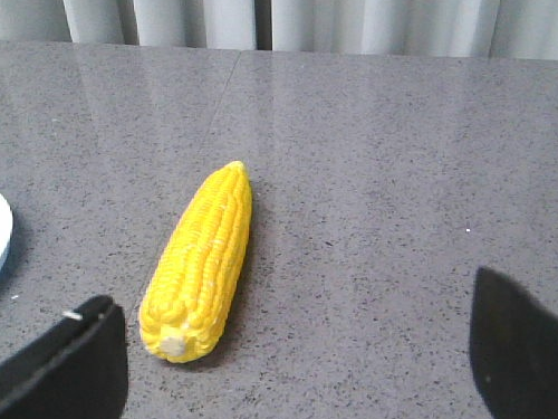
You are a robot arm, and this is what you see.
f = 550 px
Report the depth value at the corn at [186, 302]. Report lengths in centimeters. About 29.6 centimeters
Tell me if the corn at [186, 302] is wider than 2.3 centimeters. Yes
